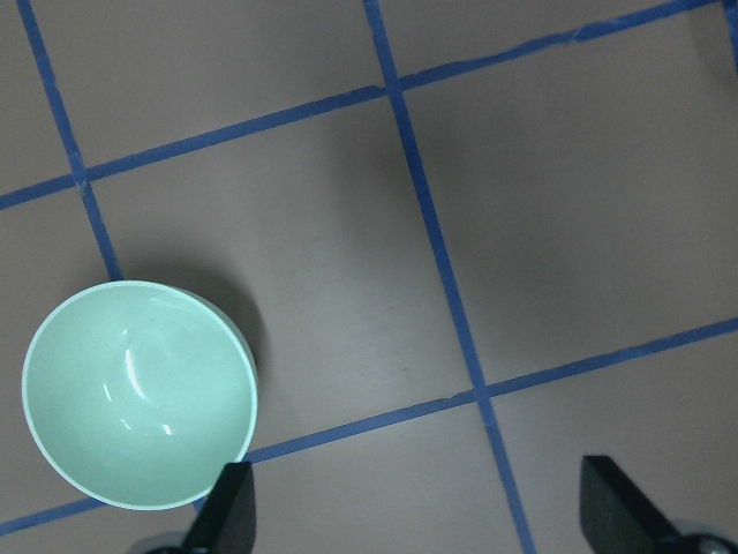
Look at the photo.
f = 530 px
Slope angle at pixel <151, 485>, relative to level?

About 70°.

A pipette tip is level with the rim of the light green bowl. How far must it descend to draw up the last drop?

About 5.7 cm.

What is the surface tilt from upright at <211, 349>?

About 85°.

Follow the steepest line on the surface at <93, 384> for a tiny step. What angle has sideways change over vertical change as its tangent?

About 35°.

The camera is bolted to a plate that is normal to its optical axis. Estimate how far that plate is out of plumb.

About 84°.

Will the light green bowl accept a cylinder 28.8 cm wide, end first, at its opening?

No.

